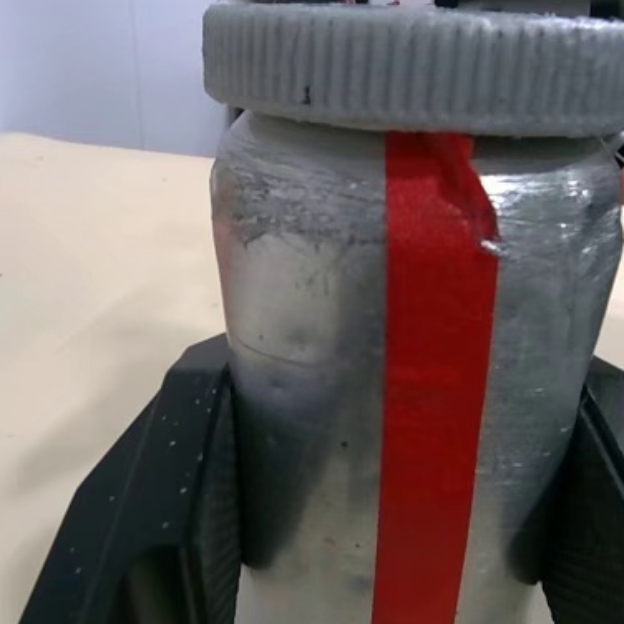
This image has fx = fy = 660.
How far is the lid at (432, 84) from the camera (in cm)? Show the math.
Physical size ≈ 1.1 cm
Endpoints: (430, 131), (436, 8)
Size in the image = √((436 − 430)² + (131 − 8)²) = 123 px
Distance from the camera = focal length × physical size ÷ size in the image = 660 × 1.1 ÷ 123 = 5.9 cm
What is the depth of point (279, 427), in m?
0.069
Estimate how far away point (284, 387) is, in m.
0.067
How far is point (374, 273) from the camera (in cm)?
5.9
